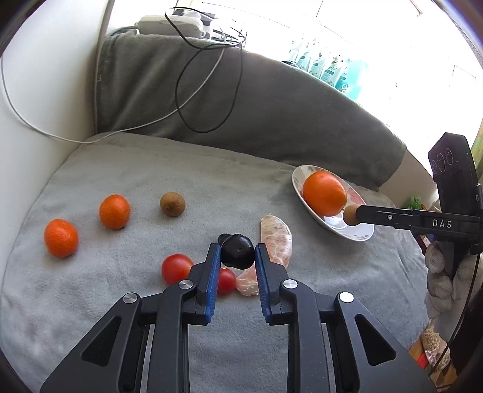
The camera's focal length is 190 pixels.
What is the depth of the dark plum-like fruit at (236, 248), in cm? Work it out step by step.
Physical span ~ 2.3 cm
Opposite edges: (236, 233), (236, 268)
Span in pixels = 268 - 233 = 35 px
Distance from the camera = focal length * physical span / span in pixels = 190 * 2.3 / 35 = 12.5 cm
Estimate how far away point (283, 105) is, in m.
0.313
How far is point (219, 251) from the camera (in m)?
0.115
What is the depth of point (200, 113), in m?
0.310
